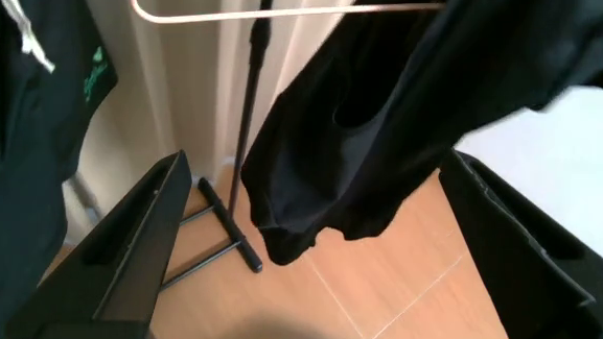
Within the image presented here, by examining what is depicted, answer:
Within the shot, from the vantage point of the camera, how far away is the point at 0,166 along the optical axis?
0.378m

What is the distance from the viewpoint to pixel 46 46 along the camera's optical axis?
16.45 inches

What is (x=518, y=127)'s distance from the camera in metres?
1.332

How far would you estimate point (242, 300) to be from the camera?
1143mm

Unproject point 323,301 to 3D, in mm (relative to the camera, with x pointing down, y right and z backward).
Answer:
(476, 78, -1207)

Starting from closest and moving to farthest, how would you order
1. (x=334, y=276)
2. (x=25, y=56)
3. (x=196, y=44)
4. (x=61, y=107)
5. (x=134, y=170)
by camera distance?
(x=25, y=56), (x=61, y=107), (x=196, y=44), (x=134, y=170), (x=334, y=276)

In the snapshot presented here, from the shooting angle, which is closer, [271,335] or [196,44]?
[196,44]

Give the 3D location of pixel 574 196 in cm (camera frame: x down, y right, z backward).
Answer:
(10.1, 100.8, -126.6)

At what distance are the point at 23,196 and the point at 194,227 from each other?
0.844 metres

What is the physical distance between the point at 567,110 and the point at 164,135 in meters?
1.335

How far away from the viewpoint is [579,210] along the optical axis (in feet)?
4.171

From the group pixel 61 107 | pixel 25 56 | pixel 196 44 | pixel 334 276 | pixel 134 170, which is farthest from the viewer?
pixel 334 276

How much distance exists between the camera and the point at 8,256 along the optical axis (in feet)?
1.341

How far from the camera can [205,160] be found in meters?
1.217

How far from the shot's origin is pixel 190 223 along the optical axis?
124.8cm

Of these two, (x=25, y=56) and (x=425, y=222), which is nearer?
(x=25, y=56)

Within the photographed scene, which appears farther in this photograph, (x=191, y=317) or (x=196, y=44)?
(x=191, y=317)

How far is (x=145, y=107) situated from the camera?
0.836 m

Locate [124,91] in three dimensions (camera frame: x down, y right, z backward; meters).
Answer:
(-0.181, -0.407, -0.771)

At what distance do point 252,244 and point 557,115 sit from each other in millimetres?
1187

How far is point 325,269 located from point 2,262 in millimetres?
1022

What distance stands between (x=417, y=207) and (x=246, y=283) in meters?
0.837

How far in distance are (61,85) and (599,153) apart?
1.509 m
